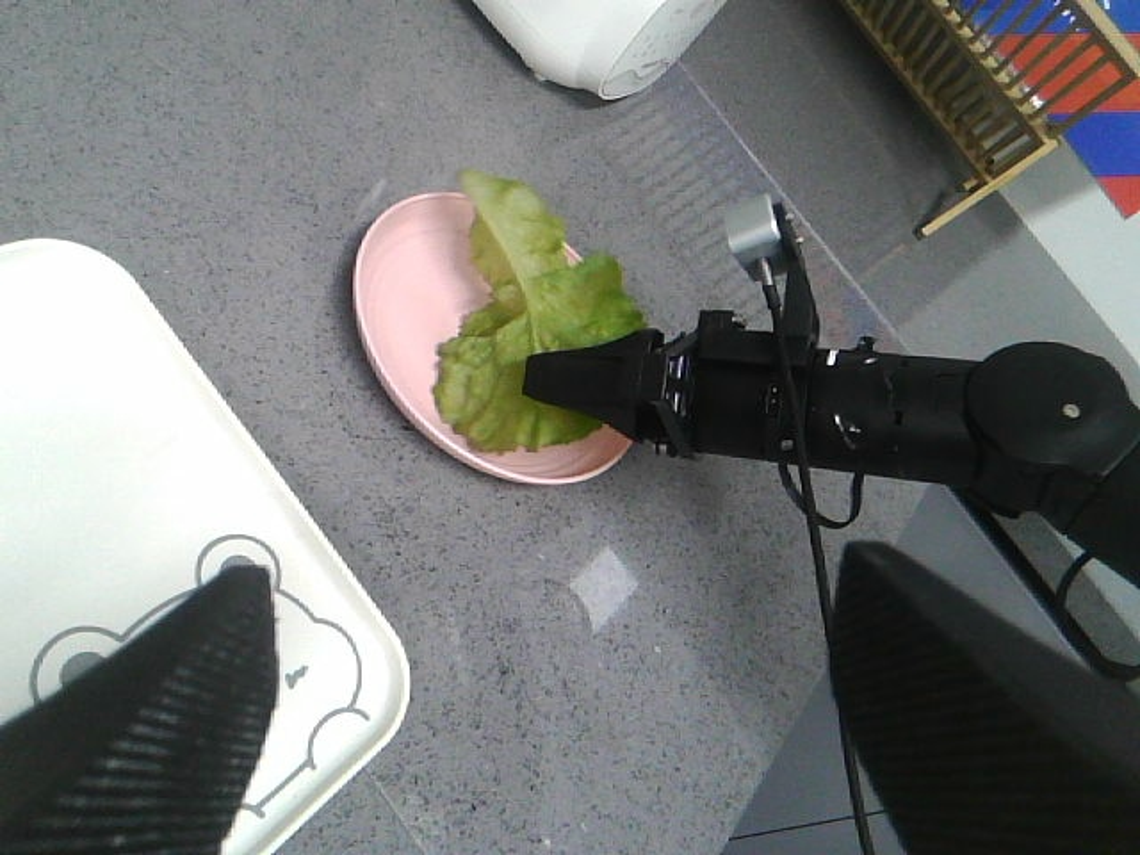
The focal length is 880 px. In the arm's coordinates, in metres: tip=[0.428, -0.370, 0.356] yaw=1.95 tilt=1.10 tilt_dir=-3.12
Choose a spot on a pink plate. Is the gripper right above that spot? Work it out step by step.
Pink plate: pixel (417, 284)
Going straight down, the gripper lands at: (74, 849)
Error right in the picture ≈ 0.099 m
Error up in the picture ≈ 0.303 m
Picture right, in the arm's axes = (cos(yaw), sin(yaw)) = (cos(1.95), sin(1.95)) = (-0.370, 0.929)
Picture up, in the arm's axes = (-sin(yaw), cos(yaw)) = (-0.929, -0.370)
Move = error right * picture right + error up * picture up = 0.099 * (-0.370, 0.929) + 0.303 * (-0.929, -0.370) = (-0.318, -0.020) m
New position = tip + move = (0.428, -0.370) + (-0.318, -0.020) = (0.110, -0.390) m
Length of the move = sqrt((-0.318)^2 + (-0.020)^2) = 0.319 m
Lined up (within 0.02 m)? 0.319 >= 0.02, so no
